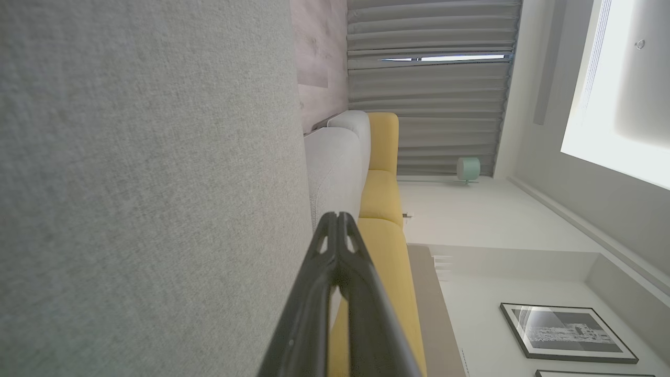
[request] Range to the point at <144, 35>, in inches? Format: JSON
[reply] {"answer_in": 5}
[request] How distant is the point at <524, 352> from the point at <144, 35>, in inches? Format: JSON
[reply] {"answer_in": 78}
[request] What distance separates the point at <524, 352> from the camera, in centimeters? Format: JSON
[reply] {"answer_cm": 140}
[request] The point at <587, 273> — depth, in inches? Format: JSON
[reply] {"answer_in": 73}
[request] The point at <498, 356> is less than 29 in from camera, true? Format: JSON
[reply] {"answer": false}
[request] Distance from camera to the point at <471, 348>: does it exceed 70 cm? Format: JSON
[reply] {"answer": true}
